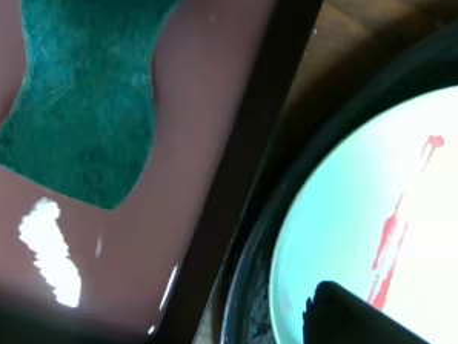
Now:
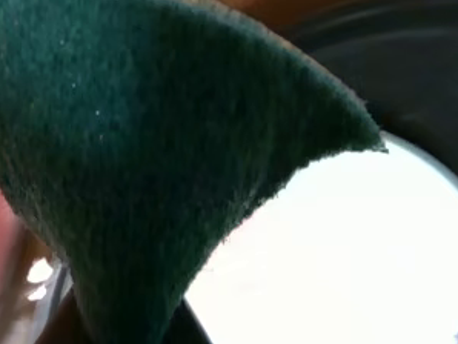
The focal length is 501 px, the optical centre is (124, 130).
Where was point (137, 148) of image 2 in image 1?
moved
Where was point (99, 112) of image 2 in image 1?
moved
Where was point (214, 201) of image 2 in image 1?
on the gripper
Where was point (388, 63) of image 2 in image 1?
out of view
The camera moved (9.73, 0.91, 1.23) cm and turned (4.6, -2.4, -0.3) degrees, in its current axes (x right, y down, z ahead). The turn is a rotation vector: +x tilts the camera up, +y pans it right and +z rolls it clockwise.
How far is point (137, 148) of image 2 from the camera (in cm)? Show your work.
Same point in image 1: it moved, so can't triangulate
Depth by eye ≈ 7.4 cm
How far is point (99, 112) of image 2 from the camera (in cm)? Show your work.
Same point in image 1: it moved, so can't triangulate
Depth by eye ≈ 7.3 cm
